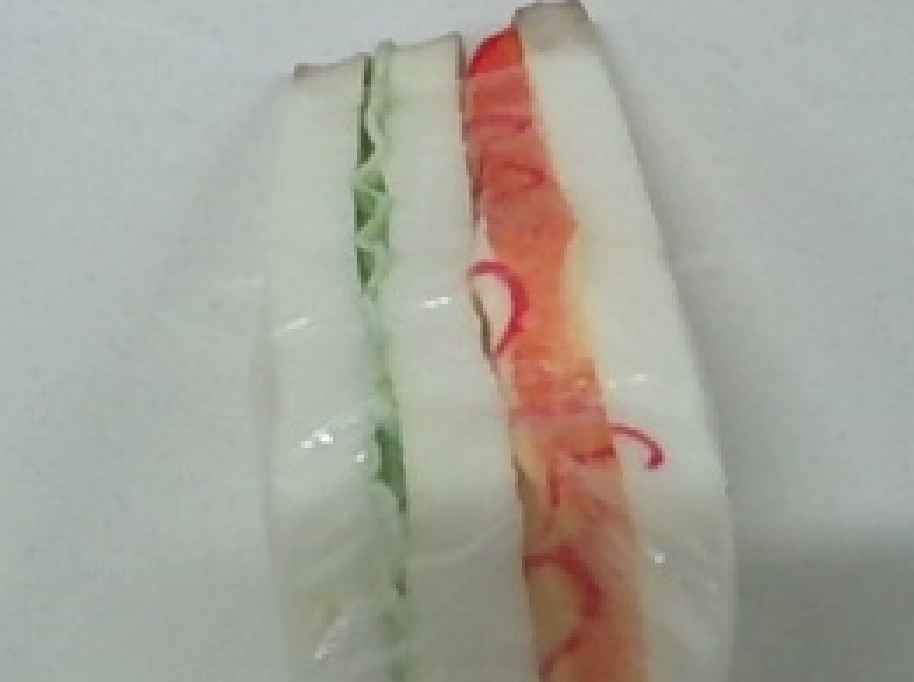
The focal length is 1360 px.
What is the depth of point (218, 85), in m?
0.210
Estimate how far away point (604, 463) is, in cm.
13.8
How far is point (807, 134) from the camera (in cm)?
21.5
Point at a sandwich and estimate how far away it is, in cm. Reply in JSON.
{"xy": [492, 519], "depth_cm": 13.5}
